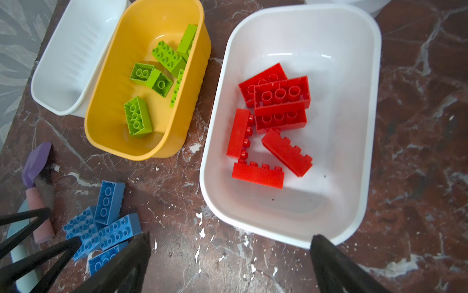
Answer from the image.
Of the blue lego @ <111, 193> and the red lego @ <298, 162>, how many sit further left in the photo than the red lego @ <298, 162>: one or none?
One.
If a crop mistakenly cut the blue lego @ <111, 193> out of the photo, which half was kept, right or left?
Right.
